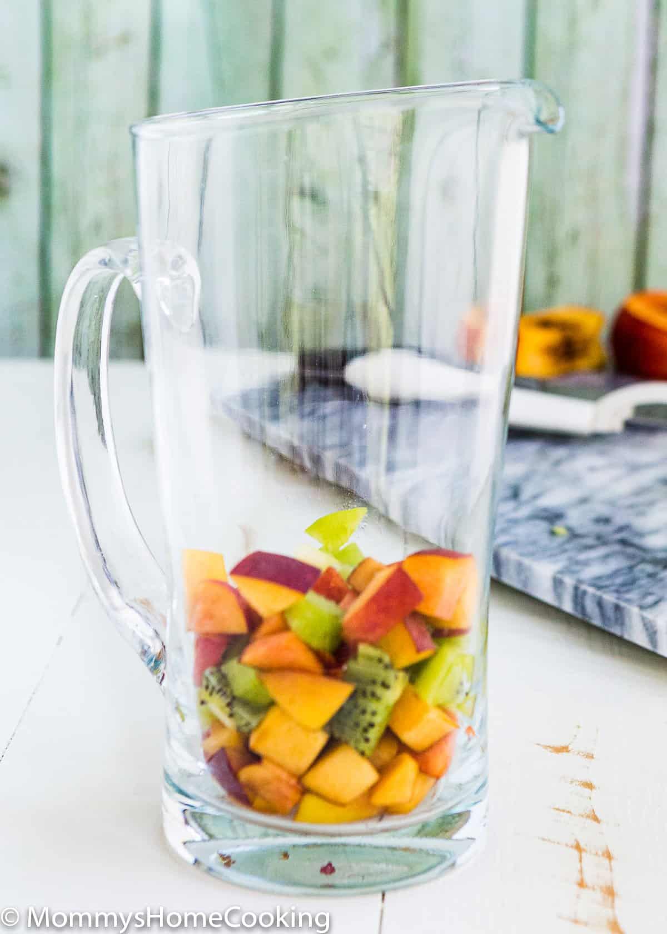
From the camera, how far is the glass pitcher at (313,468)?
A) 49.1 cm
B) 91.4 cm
A
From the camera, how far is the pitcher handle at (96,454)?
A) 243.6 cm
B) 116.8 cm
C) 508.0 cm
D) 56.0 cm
D
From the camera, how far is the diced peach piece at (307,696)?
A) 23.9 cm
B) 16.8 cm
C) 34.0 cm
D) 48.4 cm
D
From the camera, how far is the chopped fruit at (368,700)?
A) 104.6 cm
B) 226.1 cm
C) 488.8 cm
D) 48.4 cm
D
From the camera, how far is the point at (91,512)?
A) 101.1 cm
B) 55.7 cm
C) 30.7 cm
B
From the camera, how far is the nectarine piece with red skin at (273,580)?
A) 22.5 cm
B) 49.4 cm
B
